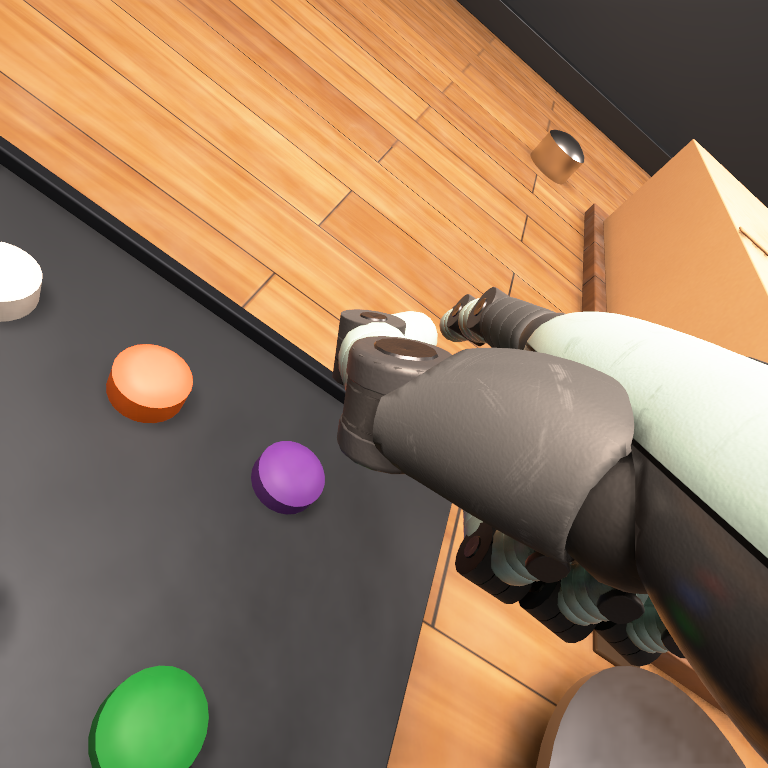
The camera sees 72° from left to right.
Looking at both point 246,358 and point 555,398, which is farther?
point 246,358

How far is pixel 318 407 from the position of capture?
1.144 ft

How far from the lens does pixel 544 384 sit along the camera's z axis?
7.9cm

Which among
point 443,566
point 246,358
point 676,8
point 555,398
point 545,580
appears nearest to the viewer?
point 555,398

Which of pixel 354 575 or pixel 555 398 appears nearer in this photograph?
pixel 555 398

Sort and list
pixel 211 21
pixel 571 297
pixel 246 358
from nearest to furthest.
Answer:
1. pixel 246 358
2. pixel 211 21
3. pixel 571 297

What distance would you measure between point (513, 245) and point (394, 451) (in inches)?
28.74

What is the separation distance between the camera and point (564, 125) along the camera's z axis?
135.6 centimetres

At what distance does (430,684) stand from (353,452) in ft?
0.950

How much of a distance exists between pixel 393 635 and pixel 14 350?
244mm

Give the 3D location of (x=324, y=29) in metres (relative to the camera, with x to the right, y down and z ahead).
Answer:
(-0.092, -0.550, 0.826)

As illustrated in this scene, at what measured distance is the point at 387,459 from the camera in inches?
3.79

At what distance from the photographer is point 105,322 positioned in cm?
29.8

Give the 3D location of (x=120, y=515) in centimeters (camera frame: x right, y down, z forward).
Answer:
(-12.3, 6.1, 24.8)

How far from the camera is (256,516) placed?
28.4 cm

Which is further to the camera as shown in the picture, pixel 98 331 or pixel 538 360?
pixel 98 331

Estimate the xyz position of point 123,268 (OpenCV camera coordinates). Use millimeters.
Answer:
(-159, -71, 325)

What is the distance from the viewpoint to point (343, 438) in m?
0.102

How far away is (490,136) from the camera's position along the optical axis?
38.66 inches

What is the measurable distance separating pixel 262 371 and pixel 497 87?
3.730 feet

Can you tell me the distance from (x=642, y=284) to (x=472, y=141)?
0.403 metres

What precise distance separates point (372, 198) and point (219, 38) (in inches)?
10.44

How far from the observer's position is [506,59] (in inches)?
55.50
